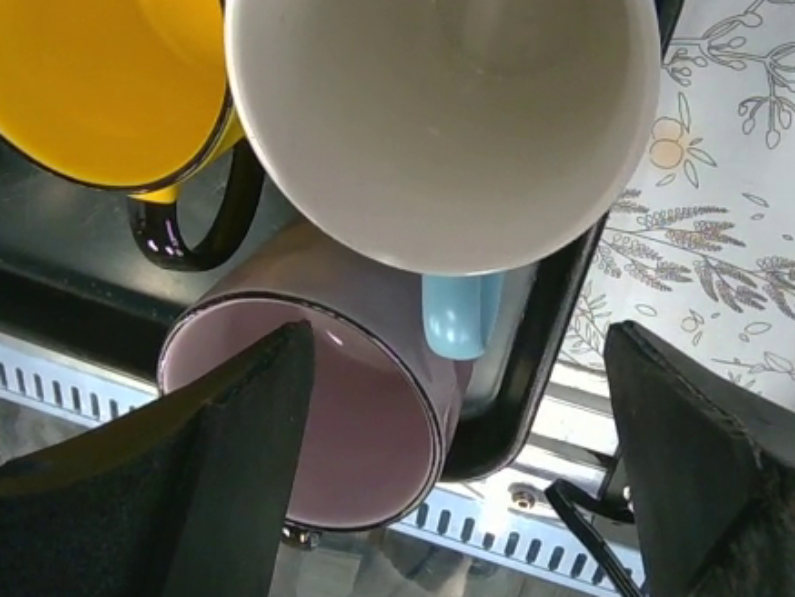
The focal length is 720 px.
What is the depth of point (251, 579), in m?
0.107
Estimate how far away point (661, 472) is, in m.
0.111
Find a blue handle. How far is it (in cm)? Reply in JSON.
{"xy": [461, 313], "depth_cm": 16.2}
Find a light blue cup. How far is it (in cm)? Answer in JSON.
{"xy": [442, 31], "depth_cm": 21.9}
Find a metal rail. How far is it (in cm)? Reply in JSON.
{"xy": [475, 541], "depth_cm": 34.3}
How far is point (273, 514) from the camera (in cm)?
11.9
